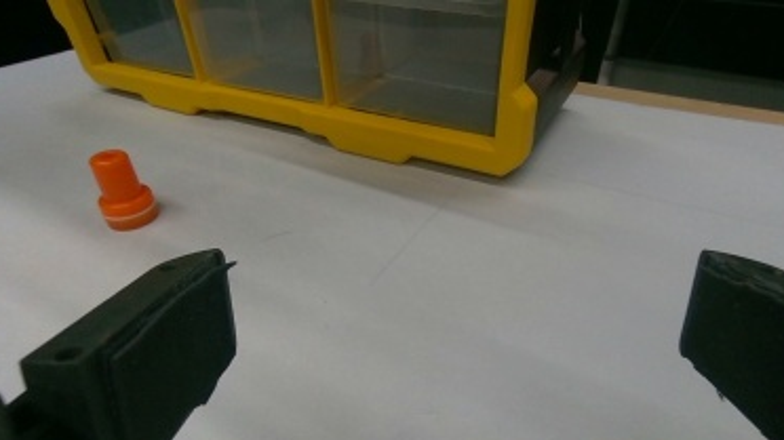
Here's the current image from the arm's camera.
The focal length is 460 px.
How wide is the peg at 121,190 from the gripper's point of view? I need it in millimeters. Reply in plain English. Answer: The physical width of the peg at 121,190 comes out to 25 millimeters.
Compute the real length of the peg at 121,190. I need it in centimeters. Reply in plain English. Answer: The physical length of the peg at 121,190 comes to roughly 4.0 centimeters.
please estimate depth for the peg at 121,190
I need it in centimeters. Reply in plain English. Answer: The estimated depth of the peg at 121,190 from the camera is 23.2 centimeters.
